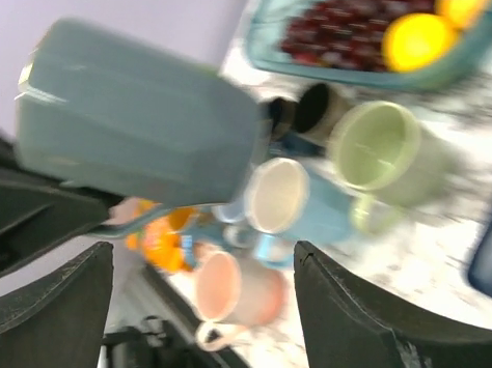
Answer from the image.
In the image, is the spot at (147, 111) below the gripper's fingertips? no
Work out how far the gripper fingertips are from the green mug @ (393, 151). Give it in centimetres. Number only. 37.2
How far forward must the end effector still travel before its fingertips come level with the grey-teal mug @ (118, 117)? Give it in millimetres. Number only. 64
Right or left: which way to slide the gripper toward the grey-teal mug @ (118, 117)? left
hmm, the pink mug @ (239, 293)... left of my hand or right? right
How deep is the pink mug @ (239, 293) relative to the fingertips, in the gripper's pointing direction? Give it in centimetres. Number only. 14.6
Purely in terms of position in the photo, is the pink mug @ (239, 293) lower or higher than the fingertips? lower
